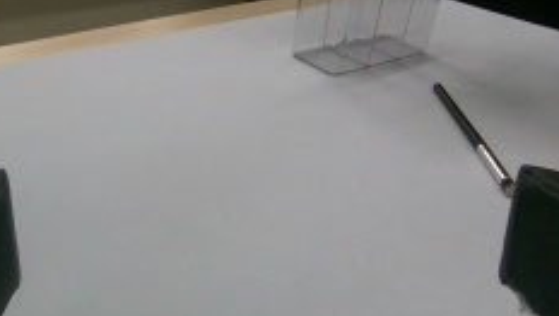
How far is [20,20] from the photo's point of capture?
56.65 inches

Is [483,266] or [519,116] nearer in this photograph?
[483,266]

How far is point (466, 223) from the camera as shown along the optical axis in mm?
306

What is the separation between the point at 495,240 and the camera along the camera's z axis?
0.975 feet

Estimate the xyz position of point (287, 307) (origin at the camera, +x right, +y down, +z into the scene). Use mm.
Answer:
(3, 67, 237)

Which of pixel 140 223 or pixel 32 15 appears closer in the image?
pixel 140 223

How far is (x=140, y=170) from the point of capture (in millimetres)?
311

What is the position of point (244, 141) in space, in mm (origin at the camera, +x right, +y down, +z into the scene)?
(-25, -11, 354)

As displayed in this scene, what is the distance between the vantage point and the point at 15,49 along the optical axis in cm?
50.0

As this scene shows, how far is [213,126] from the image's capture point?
1.202 feet

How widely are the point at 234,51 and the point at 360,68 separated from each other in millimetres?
115

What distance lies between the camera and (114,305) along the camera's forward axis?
22.4 centimetres

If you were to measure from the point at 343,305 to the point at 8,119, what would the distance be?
256 millimetres

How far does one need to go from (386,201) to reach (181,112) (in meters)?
0.159

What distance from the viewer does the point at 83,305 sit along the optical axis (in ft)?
0.725

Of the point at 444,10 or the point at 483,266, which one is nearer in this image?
the point at 483,266

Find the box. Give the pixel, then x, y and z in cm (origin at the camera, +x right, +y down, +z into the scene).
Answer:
[372,3], at (7.5, -12.8, 44.6)

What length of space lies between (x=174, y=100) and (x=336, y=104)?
0.125 meters
